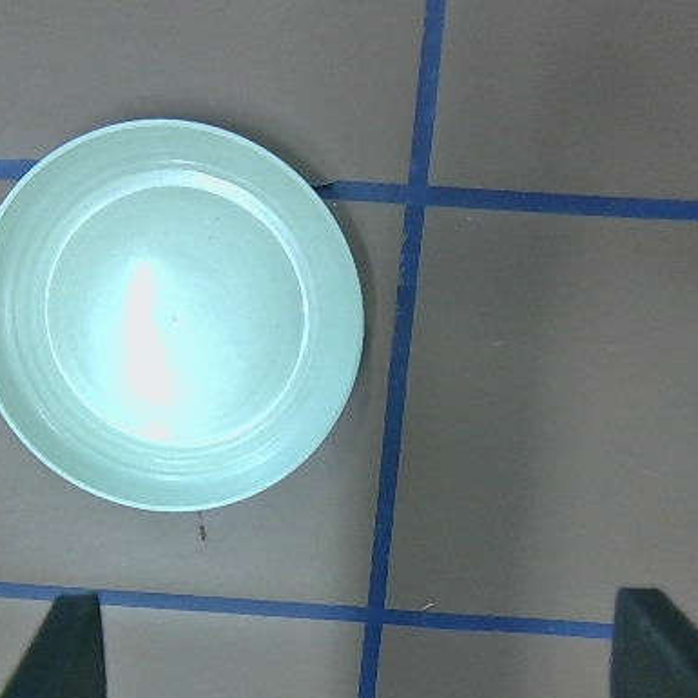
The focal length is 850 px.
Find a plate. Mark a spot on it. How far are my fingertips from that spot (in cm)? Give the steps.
Where the fingertips would meet: pixel (356, 609), depth ≈ 15.9 cm
Plate: pixel (169, 319), depth ≈ 44.3 cm
Ahead = object depth - fingertip depth = 44.3 - 15.9 = 28.4 cm
Right of the fingertips ≈ -7.7 cm
Down from the fingertips ≈ -8.2 cm
Distance = √(ahead² + right² + down²) = √(28.4² + (-7.7)² + (-8.2)²) = 30.5 cm
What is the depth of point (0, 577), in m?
0.491
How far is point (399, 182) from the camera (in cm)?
42.9
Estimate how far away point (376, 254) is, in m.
0.438
